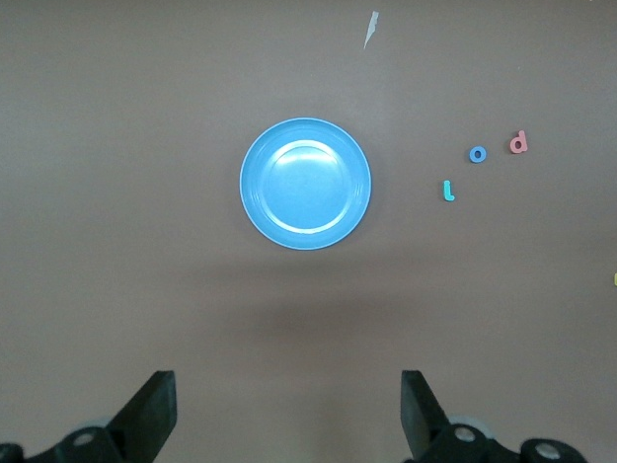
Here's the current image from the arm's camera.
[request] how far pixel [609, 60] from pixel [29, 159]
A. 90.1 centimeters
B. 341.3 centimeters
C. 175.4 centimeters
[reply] A
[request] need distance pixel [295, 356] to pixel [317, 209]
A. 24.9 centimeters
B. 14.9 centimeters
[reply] A
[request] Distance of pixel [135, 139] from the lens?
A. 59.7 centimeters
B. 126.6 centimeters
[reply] A
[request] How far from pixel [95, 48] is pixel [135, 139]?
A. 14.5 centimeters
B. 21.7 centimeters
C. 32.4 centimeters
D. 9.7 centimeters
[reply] A
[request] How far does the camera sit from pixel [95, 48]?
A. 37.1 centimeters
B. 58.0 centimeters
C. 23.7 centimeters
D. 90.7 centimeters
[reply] B
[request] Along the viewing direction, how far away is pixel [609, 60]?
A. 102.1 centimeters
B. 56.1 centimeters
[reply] B
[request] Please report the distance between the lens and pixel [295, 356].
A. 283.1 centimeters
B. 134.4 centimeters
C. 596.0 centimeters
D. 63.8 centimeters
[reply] D
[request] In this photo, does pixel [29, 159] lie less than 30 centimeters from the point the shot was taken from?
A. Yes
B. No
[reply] B
